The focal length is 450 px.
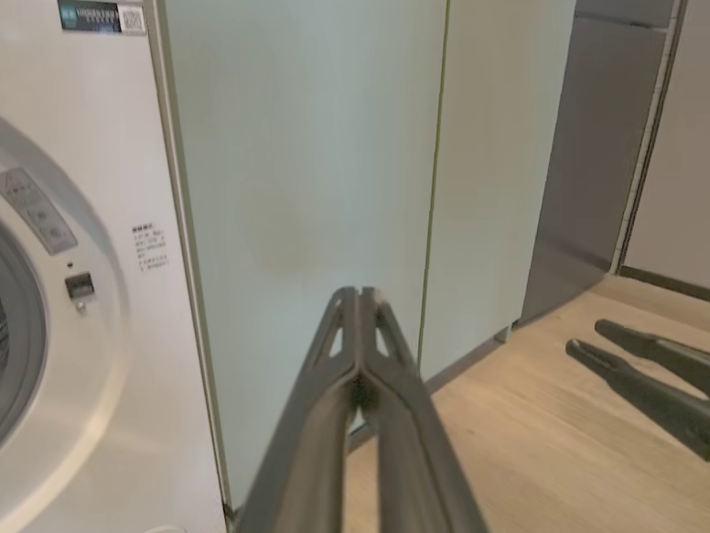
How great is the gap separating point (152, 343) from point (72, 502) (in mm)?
179

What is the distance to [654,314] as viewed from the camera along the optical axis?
136.8 cm

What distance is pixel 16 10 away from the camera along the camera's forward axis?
292 millimetres

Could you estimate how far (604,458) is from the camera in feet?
2.838

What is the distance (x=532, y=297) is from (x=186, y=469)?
0.949 metres

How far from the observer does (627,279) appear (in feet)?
5.241

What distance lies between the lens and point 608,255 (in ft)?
5.235

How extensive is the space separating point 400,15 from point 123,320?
47.3cm

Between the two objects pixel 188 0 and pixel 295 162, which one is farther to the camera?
pixel 295 162

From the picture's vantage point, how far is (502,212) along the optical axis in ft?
3.044

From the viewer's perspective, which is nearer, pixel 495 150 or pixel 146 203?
pixel 146 203

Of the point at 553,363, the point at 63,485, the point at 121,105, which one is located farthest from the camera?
the point at 553,363

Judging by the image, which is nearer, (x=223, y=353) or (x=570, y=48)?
(x=223, y=353)

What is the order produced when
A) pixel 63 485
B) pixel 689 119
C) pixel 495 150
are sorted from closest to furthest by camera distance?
1. pixel 63 485
2. pixel 495 150
3. pixel 689 119

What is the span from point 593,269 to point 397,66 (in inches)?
48.90

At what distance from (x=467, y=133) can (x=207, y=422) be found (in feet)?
1.916

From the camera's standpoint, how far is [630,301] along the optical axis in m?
1.449

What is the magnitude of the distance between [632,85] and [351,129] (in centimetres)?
111.4

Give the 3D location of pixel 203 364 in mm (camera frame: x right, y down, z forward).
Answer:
(-172, 111, 520)

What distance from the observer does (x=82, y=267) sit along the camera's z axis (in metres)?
0.400

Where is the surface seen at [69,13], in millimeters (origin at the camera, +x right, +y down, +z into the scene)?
(-210, -186, 314)

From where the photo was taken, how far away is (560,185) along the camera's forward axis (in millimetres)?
1095

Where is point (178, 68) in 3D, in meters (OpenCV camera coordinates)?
(-0.155, -0.174, 0.383)
